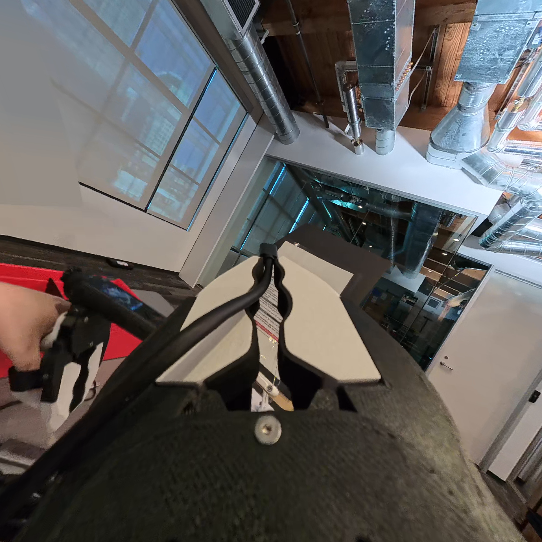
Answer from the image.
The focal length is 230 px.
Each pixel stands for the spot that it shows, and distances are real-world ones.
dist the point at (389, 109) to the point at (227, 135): 2.3 meters
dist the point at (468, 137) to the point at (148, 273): 3.9 meters
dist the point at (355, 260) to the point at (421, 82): 3.0 meters
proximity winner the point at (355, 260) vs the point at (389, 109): the point at (355, 260)
